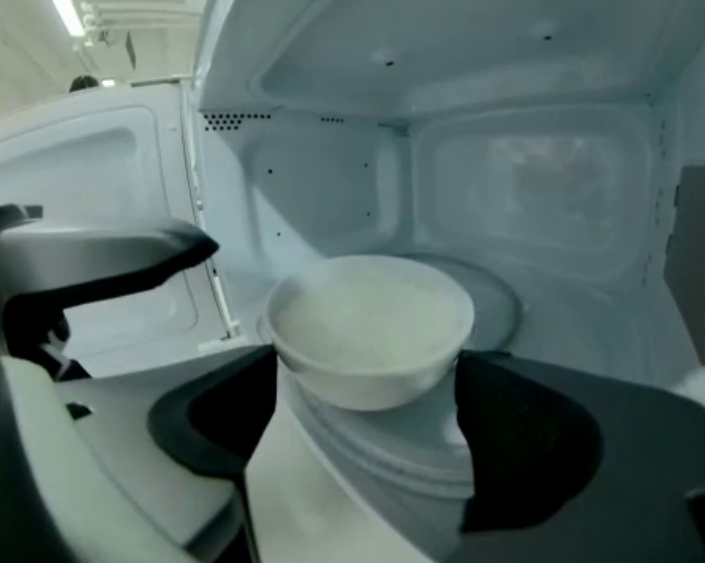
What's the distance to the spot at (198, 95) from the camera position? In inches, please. Estimated at 5 in.
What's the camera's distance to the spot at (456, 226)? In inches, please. The depth is 11 in.
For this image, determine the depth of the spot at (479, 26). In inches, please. It's 3 in away.
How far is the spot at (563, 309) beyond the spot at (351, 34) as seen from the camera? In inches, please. 3 in behind.
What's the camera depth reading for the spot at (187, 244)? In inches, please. About 3 in.
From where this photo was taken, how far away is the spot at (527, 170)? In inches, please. Its depth is about 7 in.
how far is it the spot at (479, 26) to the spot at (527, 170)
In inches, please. Around 6 in, point to point.
